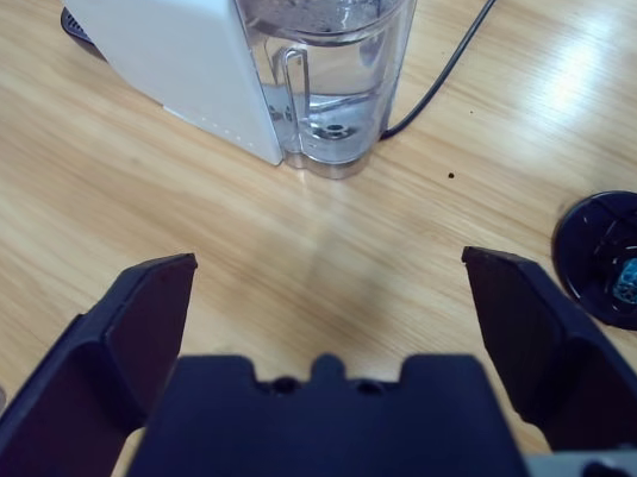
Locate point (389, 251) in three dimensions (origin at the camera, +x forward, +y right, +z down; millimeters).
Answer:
(284, 58, 11)

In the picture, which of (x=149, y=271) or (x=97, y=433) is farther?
(x=149, y=271)

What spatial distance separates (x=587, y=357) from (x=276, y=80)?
0.669 feet

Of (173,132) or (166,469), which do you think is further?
(173,132)

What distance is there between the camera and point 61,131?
338mm

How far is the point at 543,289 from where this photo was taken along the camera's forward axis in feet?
0.268

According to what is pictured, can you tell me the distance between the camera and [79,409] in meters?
0.067

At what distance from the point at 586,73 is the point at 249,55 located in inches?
12.08

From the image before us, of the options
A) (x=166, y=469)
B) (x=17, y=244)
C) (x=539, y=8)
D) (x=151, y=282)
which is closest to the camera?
(x=166, y=469)

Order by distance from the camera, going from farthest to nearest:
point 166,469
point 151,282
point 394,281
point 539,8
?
point 539,8, point 394,281, point 151,282, point 166,469

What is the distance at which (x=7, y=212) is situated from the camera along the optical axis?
0.315 meters

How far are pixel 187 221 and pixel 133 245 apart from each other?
0.157 feet

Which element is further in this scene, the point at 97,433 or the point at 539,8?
the point at 539,8

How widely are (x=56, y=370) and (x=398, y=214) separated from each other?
0.854 ft

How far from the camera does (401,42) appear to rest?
0.218 meters

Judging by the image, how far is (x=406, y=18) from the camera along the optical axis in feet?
0.648

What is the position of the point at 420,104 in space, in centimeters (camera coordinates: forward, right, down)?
(31.9, 8.9, -11.7)

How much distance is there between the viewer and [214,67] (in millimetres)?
225

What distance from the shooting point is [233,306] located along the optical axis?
27.7 cm

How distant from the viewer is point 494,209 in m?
0.289

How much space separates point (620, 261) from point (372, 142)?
0.642 ft

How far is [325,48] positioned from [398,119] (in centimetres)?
15.7

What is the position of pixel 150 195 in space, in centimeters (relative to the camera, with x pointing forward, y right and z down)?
(31.2, -14.4, -3.6)
